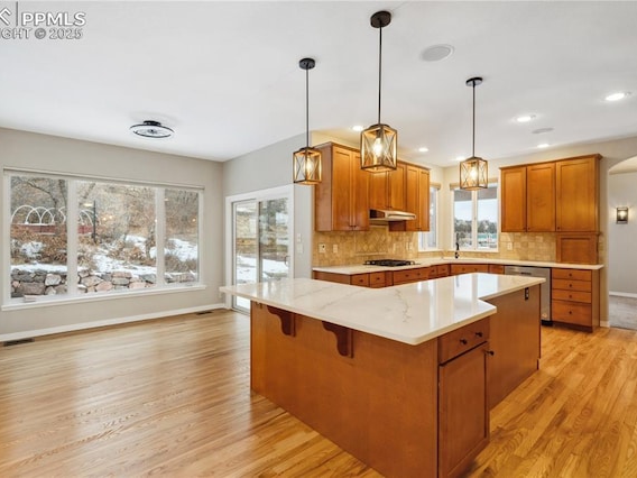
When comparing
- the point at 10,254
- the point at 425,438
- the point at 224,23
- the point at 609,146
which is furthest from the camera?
the point at 609,146

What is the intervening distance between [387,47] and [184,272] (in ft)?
15.6

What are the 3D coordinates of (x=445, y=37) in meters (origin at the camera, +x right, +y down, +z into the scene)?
(0.87, -1.38, 2.42)

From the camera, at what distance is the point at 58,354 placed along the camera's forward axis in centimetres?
369

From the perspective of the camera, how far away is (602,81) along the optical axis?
317 cm

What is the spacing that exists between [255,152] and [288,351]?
3.68 meters

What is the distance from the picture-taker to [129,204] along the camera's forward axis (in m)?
5.20

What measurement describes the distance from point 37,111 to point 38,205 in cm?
141

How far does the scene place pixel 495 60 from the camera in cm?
274

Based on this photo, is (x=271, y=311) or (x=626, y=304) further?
(x=626, y=304)

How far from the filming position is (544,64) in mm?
2835

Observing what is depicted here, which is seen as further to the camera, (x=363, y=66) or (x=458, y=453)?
(x=363, y=66)

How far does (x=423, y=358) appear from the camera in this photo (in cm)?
173

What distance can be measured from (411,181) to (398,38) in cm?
338

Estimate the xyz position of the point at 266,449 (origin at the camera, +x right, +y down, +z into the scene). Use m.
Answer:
(-0.32, 1.29, 2.11)

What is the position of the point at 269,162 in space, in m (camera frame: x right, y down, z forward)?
(-0.74, -1.15, 5.12)

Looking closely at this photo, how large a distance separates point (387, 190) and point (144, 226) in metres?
3.83

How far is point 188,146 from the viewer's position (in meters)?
5.11

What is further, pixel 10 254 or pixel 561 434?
pixel 10 254

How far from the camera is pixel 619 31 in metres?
2.42

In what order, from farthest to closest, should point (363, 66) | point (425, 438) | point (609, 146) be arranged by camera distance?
point (609, 146), point (363, 66), point (425, 438)

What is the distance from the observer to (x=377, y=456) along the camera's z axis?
1.94 metres

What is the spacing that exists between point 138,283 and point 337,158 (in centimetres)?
363
